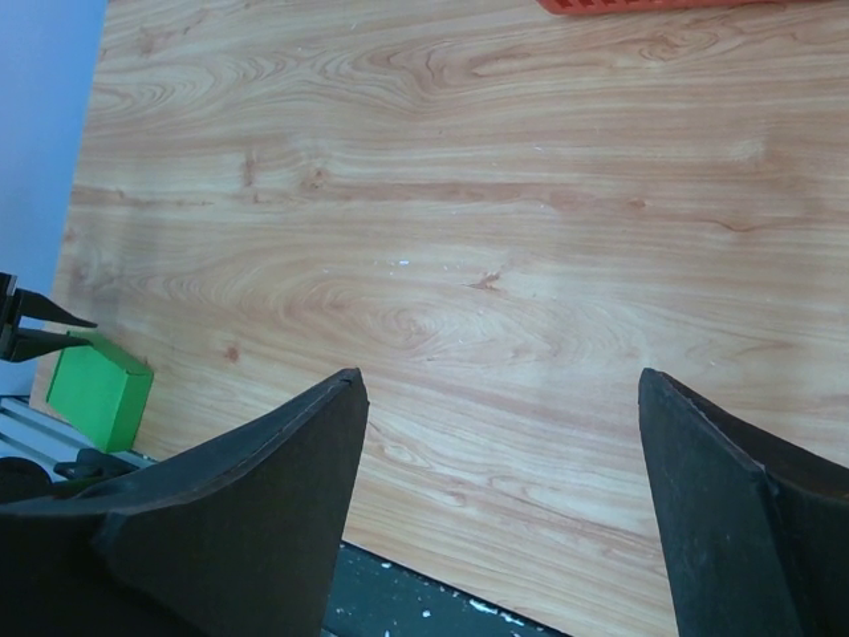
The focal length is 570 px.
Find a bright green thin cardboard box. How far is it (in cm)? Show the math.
Pixel: (102, 381)
Endpoints: (79, 431), (122, 350)
Apparent span = √((122 − 79)² + (431 − 350)²) = 92 px
True span ≈ 9.3 cm
Distance from the camera = focal length × true span ÷ apparent span = 570 × 9.3 ÷ 92 = 57.6 cm
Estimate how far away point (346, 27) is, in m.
0.482
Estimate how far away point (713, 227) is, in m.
0.322
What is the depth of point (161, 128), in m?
0.598
